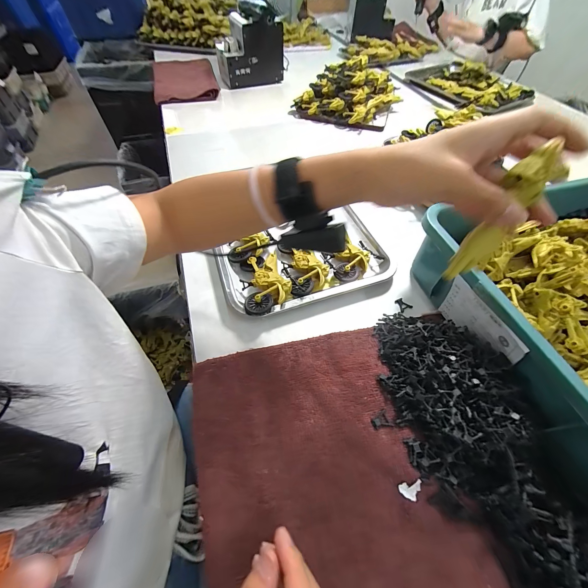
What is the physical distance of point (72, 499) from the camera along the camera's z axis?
0.178m

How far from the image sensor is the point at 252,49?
0.755 m

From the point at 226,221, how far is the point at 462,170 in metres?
0.201

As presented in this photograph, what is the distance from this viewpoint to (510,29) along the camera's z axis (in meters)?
0.832

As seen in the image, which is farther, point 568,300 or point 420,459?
point 568,300

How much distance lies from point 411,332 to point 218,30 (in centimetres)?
128.4

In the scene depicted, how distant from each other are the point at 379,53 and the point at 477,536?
1.273 meters

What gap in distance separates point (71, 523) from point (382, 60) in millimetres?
1324

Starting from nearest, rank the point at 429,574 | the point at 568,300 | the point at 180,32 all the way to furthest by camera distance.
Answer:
1. the point at 429,574
2. the point at 568,300
3. the point at 180,32

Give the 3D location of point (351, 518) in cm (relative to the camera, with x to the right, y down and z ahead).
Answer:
(5.3, 20.6, 23.7)

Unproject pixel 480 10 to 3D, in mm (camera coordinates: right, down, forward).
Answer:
(643, -973, 890)

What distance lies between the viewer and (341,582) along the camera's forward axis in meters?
0.214

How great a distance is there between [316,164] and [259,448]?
0.279 meters

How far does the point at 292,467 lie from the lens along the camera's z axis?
258mm

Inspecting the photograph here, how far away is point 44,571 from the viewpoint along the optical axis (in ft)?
0.503

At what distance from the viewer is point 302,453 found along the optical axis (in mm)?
265

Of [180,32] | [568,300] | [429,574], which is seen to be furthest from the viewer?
[180,32]

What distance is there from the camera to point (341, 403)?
0.288 metres

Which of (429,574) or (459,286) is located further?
(459,286)

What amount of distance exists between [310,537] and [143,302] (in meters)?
0.919

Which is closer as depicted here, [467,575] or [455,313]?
[467,575]

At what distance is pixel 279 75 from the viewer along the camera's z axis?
0.808 m

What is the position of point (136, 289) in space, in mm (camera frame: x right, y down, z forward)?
(-548, -15, 899)
